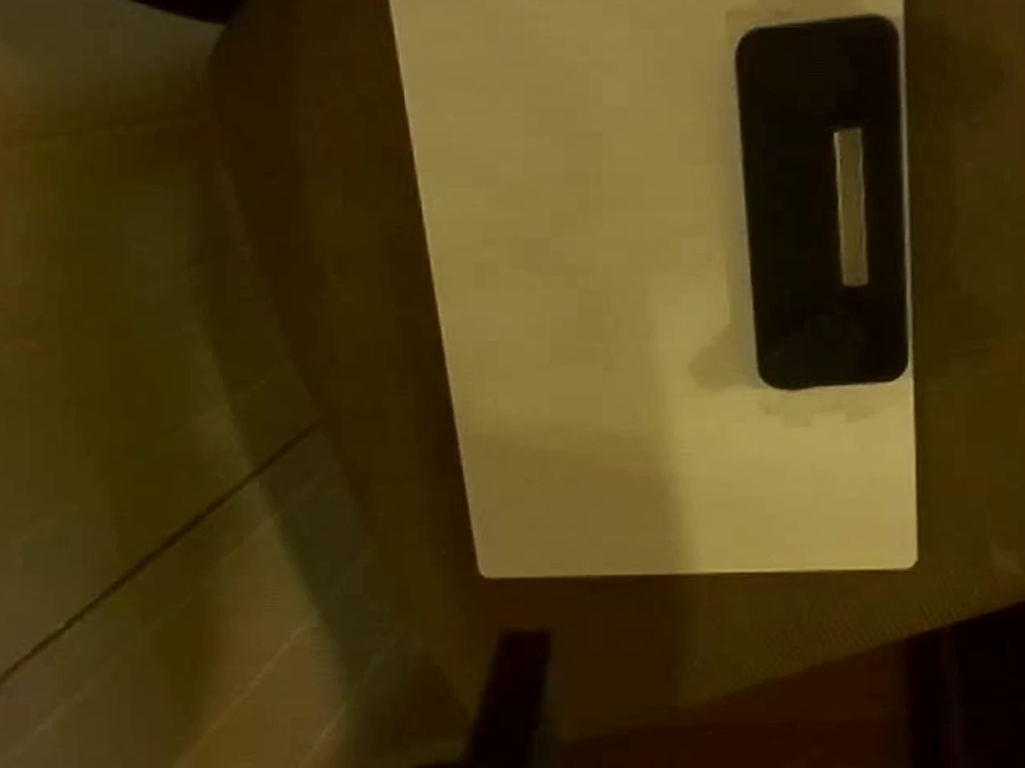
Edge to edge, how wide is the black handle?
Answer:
~2.4 in
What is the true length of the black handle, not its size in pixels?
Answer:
~5.2 in
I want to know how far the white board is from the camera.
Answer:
~19.2 in
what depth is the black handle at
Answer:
~17.9 in
